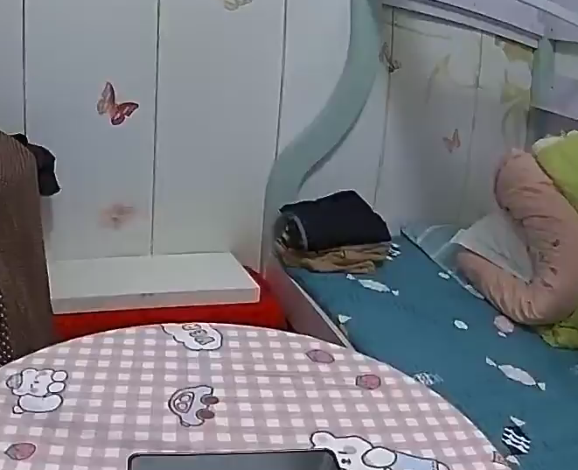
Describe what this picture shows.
A table with a pink and white checked cover stands in front of a bed with a teal fish-patterned sheet, folded clothes and bunched-up bedding, against pale panelled walls with butterfly decorations.
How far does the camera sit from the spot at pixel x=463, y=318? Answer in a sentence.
It's about 1.46 metres away.
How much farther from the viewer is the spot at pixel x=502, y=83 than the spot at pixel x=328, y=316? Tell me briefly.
Estimated 0.60 metres.
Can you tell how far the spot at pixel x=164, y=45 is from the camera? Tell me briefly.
Depth: 1.53 metres.
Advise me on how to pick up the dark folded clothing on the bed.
Support it from underneath to keep it folded.
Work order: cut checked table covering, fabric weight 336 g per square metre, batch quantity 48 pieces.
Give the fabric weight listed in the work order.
The listed fabric weight is 336 g per square metre.
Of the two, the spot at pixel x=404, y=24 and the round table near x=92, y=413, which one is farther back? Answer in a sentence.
The spot at pixel x=404, y=24 lies farther out.
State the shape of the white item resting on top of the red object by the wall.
A flat rectangular slab.
